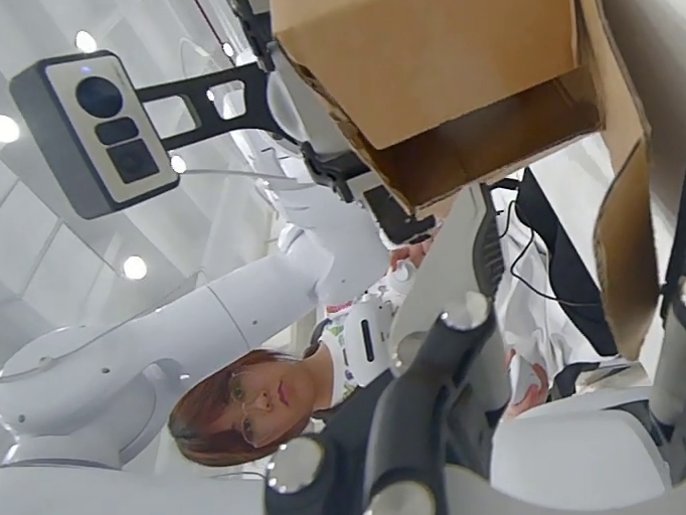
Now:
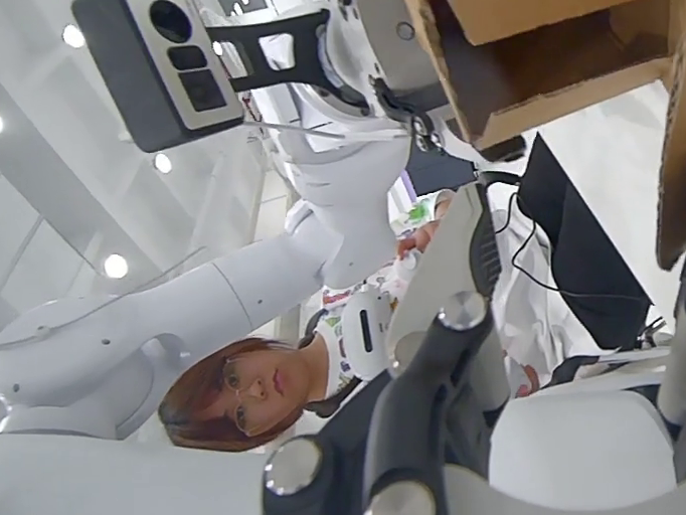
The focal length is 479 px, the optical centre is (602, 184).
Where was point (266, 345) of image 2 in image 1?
[271, 357]
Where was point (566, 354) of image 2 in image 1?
[566, 361]
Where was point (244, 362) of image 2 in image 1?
[250, 375]
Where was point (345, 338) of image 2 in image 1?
[348, 347]
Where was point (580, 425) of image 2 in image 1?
[567, 448]
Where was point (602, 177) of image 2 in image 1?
[573, 211]
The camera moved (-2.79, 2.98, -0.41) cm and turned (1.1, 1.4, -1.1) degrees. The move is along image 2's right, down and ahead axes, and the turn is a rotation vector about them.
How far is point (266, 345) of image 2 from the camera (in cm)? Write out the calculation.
Match in image 1: (271, 357)
Lens distortion: too large to triangulate
Depth ≈ 81.3 cm
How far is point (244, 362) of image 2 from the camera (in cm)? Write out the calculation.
Match in image 1: (250, 375)
Lens distortion: too large to triangulate
Depth ≈ 77.2 cm
